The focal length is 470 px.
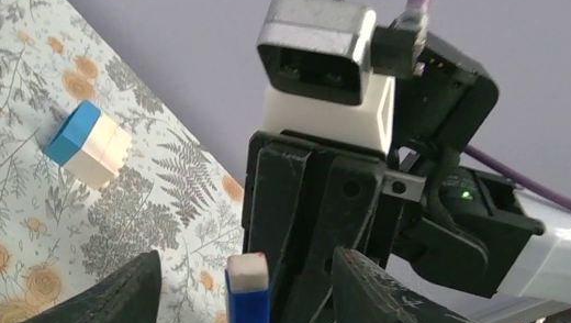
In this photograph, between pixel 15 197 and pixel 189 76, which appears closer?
pixel 15 197

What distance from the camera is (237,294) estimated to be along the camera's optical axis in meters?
0.136

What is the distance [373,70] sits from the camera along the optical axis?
0.636 ft

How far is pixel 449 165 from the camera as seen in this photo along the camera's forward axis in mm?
273

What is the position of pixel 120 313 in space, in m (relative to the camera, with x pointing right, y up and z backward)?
(-0.033, -0.030, -0.090)

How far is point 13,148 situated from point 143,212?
13.7 cm

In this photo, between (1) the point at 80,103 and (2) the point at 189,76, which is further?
(2) the point at 189,76

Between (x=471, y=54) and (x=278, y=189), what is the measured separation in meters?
0.465

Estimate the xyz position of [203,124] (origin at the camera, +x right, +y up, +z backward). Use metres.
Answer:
(-0.114, 0.050, -0.657)

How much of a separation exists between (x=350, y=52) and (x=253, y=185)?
0.075 m

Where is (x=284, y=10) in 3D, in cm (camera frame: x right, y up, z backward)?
(-0.1, 5.6, -18.3)

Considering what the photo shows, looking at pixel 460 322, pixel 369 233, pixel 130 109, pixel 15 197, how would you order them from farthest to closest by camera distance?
pixel 130 109 > pixel 15 197 > pixel 369 233 > pixel 460 322

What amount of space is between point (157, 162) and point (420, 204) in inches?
13.71

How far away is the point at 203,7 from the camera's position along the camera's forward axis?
592mm

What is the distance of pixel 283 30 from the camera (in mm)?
180

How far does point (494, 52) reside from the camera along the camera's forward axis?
1.914 feet

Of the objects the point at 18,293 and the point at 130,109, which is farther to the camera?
the point at 130,109

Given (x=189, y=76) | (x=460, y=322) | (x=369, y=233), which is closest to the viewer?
(x=460, y=322)

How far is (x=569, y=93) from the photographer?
59.8 centimetres

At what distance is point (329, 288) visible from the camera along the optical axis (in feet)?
0.631

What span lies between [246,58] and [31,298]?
394 millimetres

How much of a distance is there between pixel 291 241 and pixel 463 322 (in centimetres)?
11.8

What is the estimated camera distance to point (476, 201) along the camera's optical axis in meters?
0.294
